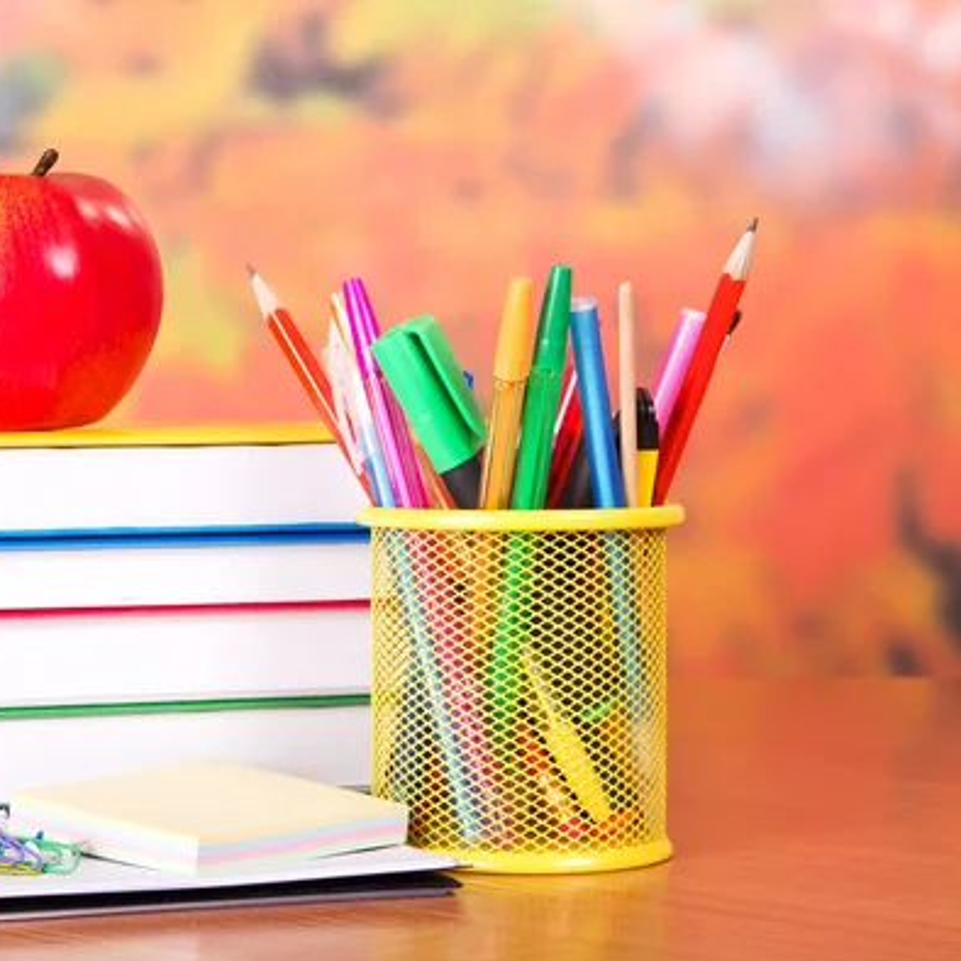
The width of the green marker at pixel [528, 498] is 0.8 centimeters.
The width of the yellow wire mesh pencil holder at pixel [523, 681] is 8.3 centimeters.
From where the picture was taken, the book with green edge at pixel [35, 742] is about 117.8 centimeters away.
